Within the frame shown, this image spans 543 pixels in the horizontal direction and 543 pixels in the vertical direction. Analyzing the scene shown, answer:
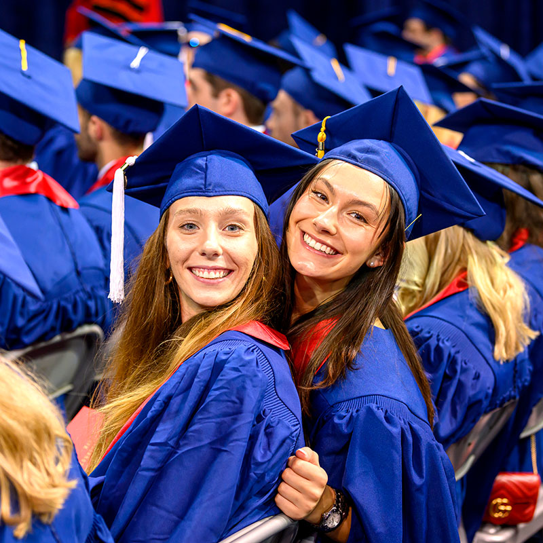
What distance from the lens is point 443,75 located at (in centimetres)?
479

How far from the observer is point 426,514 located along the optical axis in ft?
5.37

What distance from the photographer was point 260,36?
27.1 feet

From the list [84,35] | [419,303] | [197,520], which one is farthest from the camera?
[84,35]

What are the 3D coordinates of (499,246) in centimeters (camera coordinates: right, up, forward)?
(90, 10, 279)

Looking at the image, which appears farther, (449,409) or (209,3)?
(209,3)

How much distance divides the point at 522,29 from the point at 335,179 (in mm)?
7584

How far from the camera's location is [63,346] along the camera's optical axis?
2.54 m

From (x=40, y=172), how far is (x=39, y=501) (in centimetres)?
191

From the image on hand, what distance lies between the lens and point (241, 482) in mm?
1400

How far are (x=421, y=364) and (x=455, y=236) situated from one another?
0.66 meters

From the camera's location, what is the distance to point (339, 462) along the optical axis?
5.27 ft

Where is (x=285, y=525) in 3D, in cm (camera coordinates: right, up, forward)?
(3, -50, 141)

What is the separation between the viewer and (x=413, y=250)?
246cm

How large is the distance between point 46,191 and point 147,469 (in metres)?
1.58

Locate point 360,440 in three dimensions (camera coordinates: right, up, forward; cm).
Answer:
(20, -37, 157)

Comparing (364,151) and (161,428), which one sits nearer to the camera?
(161,428)

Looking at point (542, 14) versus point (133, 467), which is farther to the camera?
point (542, 14)

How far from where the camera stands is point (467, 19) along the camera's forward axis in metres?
8.22

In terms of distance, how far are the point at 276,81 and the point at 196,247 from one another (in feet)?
8.50

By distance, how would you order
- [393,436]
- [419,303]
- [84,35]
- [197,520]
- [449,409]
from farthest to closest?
[84,35], [419,303], [449,409], [393,436], [197,520]

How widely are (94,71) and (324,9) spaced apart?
6.02 metres

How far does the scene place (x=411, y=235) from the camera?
1.99m
